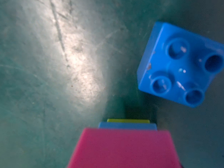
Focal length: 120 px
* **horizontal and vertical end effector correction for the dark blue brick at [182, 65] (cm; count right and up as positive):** [+3, +7]
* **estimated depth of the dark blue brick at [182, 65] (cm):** 5
